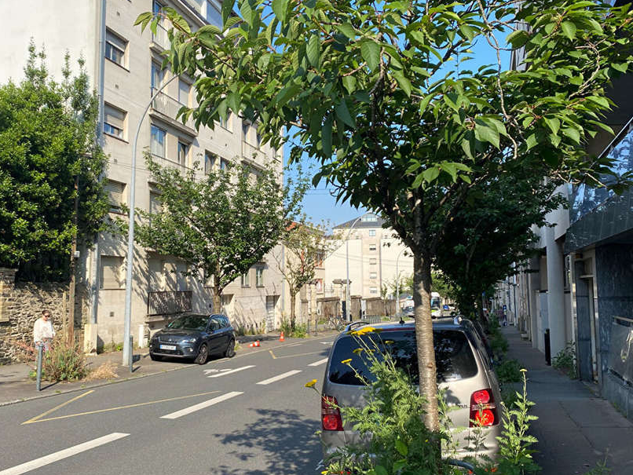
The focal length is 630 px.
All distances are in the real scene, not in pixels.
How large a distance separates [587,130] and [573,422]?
21.8 ft

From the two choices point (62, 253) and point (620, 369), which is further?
point (62, 253)

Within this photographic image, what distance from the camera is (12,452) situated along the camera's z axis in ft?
26.4

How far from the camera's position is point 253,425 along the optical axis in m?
9.95

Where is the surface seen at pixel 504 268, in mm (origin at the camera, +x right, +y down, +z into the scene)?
(5130, 849, 17396)

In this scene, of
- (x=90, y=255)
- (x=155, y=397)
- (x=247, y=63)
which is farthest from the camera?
(x=90, y=255)

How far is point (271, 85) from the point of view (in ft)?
11.9

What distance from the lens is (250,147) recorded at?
4006 cm

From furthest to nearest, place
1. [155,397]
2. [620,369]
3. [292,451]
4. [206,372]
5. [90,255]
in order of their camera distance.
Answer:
[90,255]
[206,372]
[155,397]
[620,369]
[292,451]

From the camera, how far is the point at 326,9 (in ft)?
11.0

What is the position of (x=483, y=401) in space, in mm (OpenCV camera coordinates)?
(1471, 1447, 5651)

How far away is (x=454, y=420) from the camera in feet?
18.5

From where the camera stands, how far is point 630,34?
4355 mm

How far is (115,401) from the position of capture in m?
12.5

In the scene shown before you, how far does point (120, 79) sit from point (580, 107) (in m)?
24.2

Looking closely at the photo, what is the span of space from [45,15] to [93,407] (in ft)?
61.3

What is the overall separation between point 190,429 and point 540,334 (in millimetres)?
17814

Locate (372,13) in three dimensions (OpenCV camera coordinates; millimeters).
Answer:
(316, -1265, 3535)

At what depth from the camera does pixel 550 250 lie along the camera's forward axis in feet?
67.0

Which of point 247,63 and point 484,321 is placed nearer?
point 247,63

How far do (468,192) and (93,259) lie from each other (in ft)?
67.2

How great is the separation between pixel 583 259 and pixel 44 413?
38.4ft

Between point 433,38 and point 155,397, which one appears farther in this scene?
point 155,397
